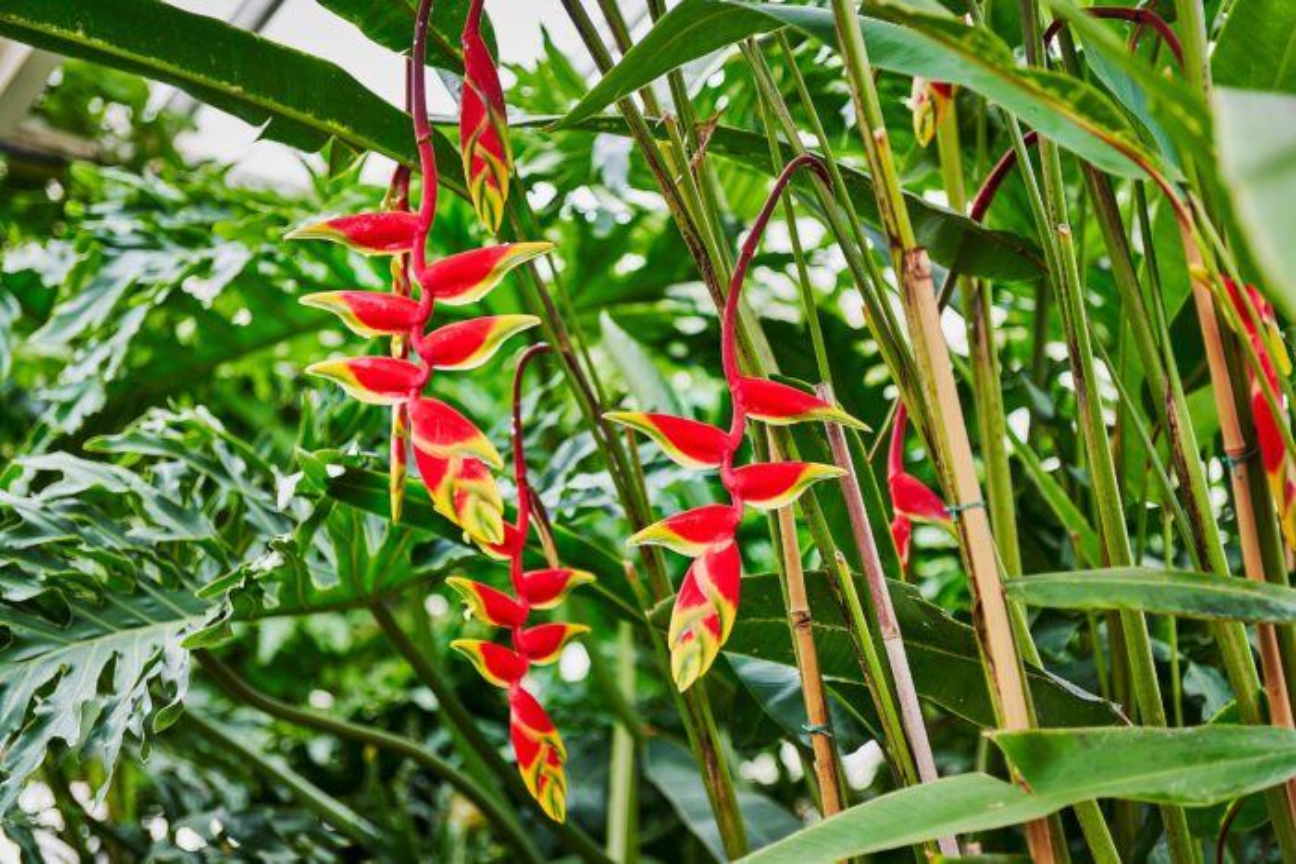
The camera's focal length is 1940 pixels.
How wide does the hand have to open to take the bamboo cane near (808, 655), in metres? It measures about 0.02 m.
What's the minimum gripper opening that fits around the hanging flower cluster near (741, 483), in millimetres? Best guess: 201 mm.
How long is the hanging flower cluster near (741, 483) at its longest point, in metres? I'd put the hanging flower cluster near (741, 483) at 0.46 m.
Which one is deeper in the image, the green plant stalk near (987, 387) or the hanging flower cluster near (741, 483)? Probably the green plant stalk.
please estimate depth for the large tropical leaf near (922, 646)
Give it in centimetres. Roughly 199 cm.
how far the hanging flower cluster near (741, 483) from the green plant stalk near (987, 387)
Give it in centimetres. Straight line: 45 cm.
